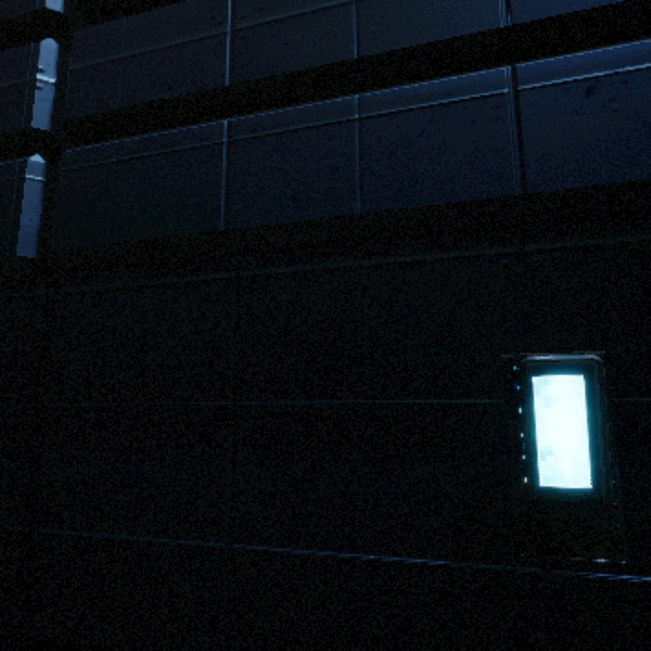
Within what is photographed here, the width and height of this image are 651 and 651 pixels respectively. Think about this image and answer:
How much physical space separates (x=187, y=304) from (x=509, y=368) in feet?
5.82

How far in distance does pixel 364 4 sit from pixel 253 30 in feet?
2.16

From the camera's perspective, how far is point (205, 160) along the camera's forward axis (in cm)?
335

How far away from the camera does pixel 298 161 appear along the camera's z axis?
10.6 ft

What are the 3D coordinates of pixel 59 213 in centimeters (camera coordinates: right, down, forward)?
(-170, -72, 350)

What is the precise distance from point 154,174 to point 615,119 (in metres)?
2.38

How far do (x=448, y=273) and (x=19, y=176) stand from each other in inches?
110

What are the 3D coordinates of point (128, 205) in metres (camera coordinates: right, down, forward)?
(-1.20, -0.73, 3.40)

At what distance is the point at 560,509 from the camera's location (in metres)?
2.79

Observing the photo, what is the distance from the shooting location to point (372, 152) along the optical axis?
3.14 m

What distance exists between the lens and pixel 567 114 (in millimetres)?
2978

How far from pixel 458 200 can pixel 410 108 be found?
0.58 meters

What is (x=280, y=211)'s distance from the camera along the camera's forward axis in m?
3.18

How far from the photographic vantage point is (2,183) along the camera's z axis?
3.66 meters

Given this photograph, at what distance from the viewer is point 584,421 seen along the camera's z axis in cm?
277

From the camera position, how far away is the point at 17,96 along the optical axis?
12.5 ft

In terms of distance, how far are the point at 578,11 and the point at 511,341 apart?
1.64 metres

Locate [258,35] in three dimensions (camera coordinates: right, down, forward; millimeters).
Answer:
(-418, -1723, 3470)
